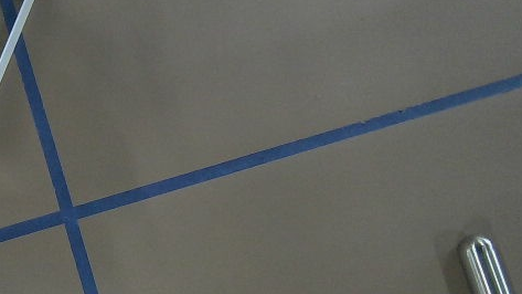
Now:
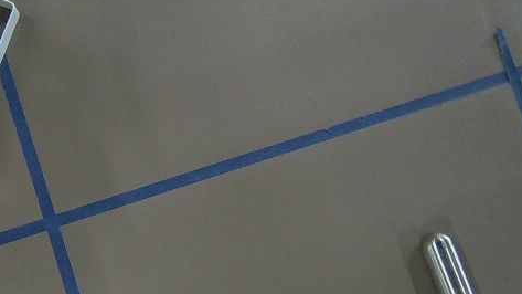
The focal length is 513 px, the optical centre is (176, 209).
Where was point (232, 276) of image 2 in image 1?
[259, 277]
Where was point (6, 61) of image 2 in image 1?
[22, 40]
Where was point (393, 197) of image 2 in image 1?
[431, 196]
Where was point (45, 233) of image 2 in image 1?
[62, 226]
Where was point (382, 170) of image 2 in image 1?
[420, 168]
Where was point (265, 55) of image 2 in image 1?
[300, 41]
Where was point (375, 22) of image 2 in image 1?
[419, 8]
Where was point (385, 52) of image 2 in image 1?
[428, 41]
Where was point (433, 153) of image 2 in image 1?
[475, 150]
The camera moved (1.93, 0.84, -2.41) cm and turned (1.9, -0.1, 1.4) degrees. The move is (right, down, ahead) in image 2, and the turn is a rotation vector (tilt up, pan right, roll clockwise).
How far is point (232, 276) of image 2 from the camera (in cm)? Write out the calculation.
In image 1: (259, 277)
Lens distortion: small
With the camera's turn undone = (259, 277) rotated by (-1.9, 0.1, -1.4) degrees = (262, 292)
Parallax in x = 262 - 232 = 30 px
Pixels from centre = 262 - 176 = 86 px
Depth = (focal length × move right - pixels from centre × move ahead) / parallax = (513 × 1.93 - 86 × (-2.41)) / 30 = (990.09 - (-207.26)) / 30 = 1197.35 / 30 = 39.9 cm
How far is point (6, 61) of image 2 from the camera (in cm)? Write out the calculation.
In image 1: (22, 40)
Lens distortion: small
With the camera's turn undone = (22, 40) rotated by (-1.9, 0.1, -1.4) degrees = (21, 62)
Parallax in x = 21 - 6 = 15 px
Pixels from centre = 21 - 176 = -155 px
Depth = (focal length × move right - pixels from centre × move ahead) / parallax = (513 × 1.93 - (-155) × (-2.41)) / 15 = (990.09 - 373.55) / 15 = 616.54 / 15 = 41.1 cm
